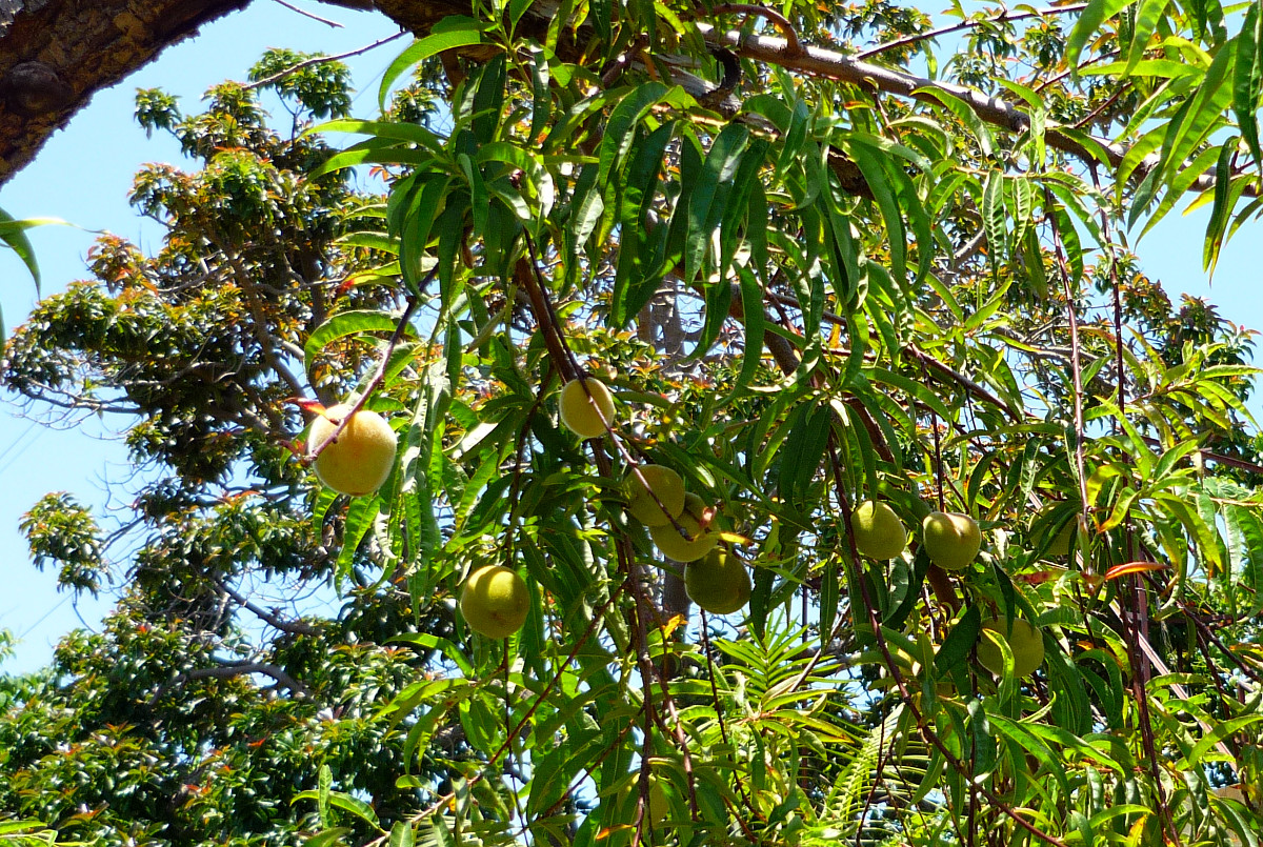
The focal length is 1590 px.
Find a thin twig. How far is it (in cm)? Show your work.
Location: (377, 375)
Edge pixels: (314, 461), (437, 269)
Span in the image = sqrt((437 - 314)**2 + (461 - 269)**2) = 228 px
Actual span ~ 15.0 cm
Depth = focal length * actual span / span in the image = 1590 * 15.0 / 228 = 104.6 cm
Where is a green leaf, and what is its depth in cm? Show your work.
Location: (713, 195)
Edge pixels: (684, 283), (734, 124)
Span in the image = sqrt((734 - 684)**2 + (283 - 124)**2) = 167 px
Actual span ~ 11.3 cm
Depth = focal length * actual span / span in the image = 1590 * 11.3 / 167 = 107.6 cm
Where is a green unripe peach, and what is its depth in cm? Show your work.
Location: (353, 450)
Edge pixels: (328, 408), (377, 488)
Span in the image = sqrt((377 - 328)**2 + (488 - 408)**2) = 94 px
Actual span ~ 6.9 cm
Depth = focal length * actual span / span in the image = 1590 * 6.9 / 94 = 116.7 cm
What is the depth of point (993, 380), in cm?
163.6
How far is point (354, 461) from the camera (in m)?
1.157
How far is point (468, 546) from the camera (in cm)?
144.1
